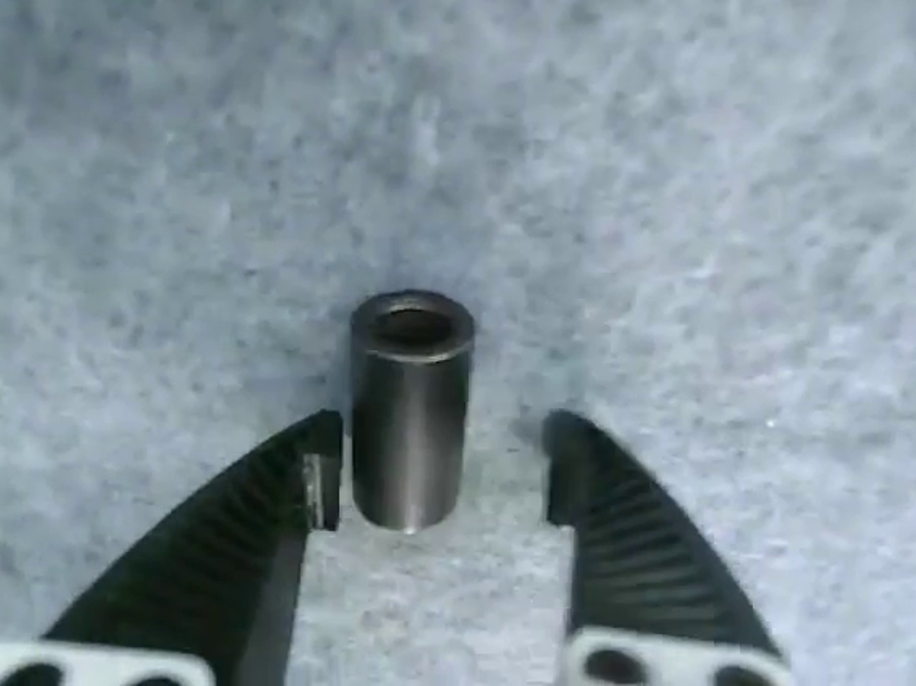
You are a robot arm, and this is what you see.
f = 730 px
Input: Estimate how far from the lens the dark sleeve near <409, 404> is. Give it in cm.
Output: 10.5 cm.
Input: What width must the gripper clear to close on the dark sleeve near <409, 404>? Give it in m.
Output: 0.017 m.
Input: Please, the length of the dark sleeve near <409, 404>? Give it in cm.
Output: 3.9 cm.
